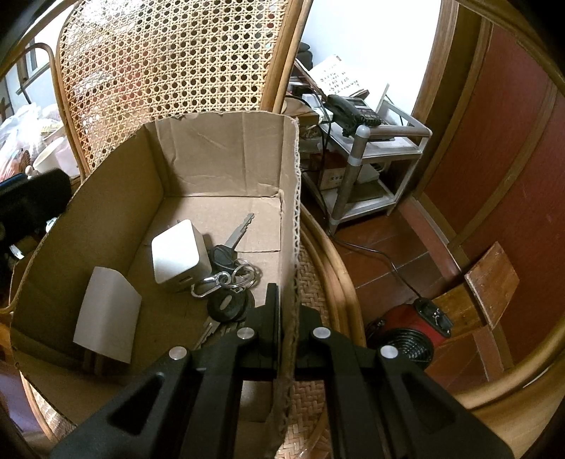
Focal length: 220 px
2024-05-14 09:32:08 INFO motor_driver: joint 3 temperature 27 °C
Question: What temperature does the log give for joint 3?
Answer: The log gives 27 °C for joint 3.

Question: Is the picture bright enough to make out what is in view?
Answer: Yes, the scene is well lit and easy to make out.

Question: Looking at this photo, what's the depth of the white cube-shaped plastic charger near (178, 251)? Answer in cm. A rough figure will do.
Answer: 16 centimeters.

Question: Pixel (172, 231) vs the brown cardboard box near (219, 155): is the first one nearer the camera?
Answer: Yep.

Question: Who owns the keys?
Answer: Can't tell from the photo.

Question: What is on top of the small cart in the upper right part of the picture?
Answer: A black desk phone and some papers.

